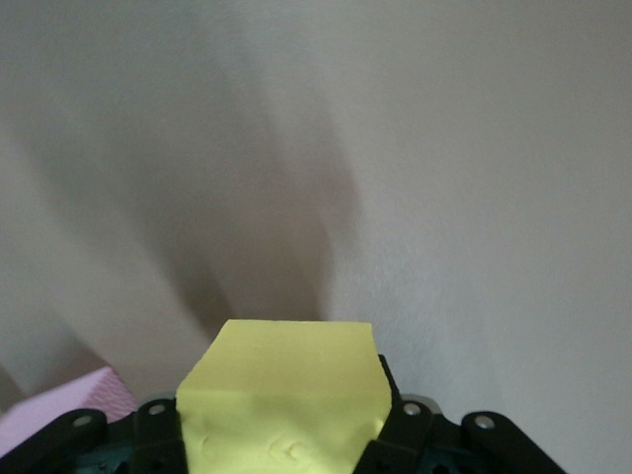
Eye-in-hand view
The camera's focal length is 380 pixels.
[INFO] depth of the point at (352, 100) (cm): 18
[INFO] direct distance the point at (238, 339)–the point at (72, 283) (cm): 11
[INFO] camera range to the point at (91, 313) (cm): 20
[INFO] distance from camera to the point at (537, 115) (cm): 19
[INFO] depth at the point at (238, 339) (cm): 15
